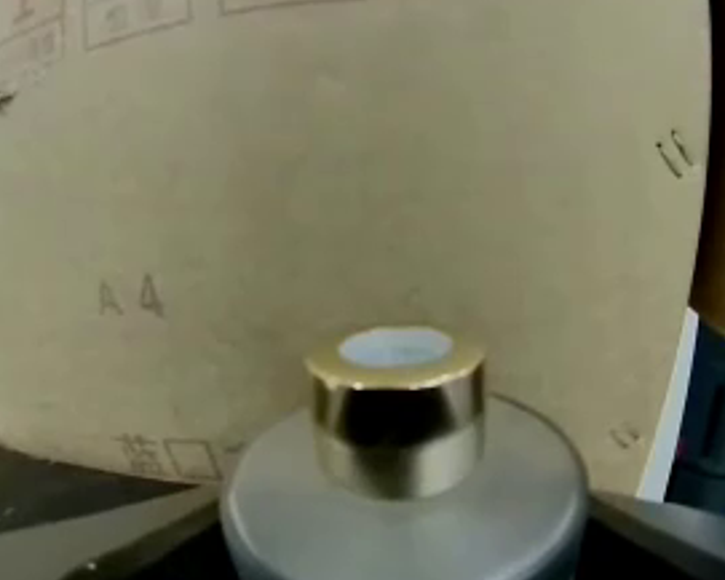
Find a gold collar and give the pixel. -> (399, 399)
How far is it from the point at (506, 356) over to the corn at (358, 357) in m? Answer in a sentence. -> I can't see the corn here.
Depth estimate for the point at (132, 348), please. Answer in m. Answer in a sentence. -> Its depth is about 0.169 m.
How far from the camera would you say the point at (108, 212) is in m? Answer in a sentence. -> That's 0.148 m.
